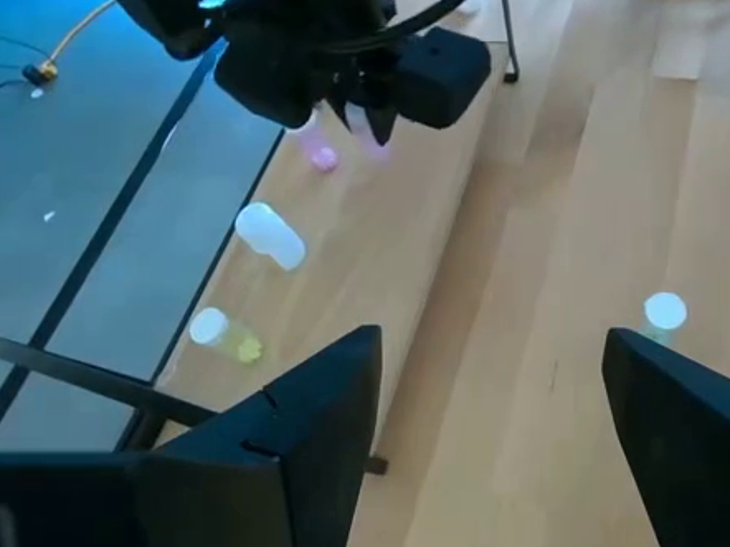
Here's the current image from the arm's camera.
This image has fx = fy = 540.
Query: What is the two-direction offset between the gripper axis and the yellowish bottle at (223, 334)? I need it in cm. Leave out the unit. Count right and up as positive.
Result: -16.9, -12.1
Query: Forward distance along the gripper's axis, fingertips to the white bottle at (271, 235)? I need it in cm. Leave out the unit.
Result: 30.3
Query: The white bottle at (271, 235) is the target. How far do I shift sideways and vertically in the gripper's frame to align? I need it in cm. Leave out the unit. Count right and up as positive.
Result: -14.8, -6.6
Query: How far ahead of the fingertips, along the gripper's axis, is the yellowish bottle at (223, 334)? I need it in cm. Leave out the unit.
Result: 24.3
